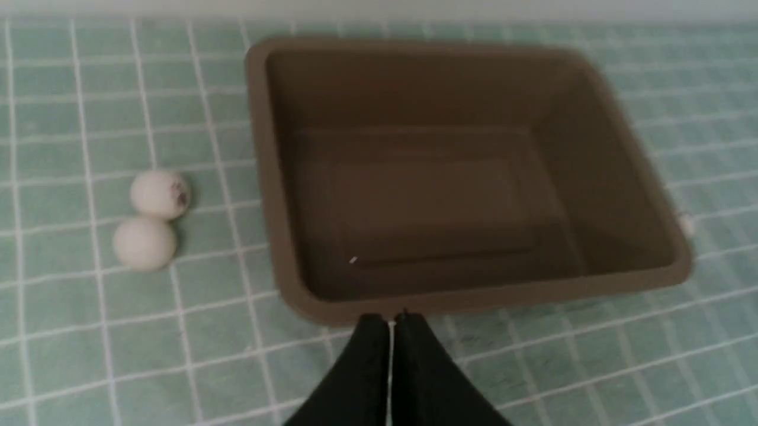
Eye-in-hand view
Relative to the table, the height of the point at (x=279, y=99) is 1.8 inches.
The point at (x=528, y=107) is 1.4 inches above the table.
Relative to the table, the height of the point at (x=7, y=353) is 0.0 inches.
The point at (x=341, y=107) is 1.2 inches above the table.
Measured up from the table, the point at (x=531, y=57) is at 3.6 inches.
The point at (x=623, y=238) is 2.3 inches above the table.
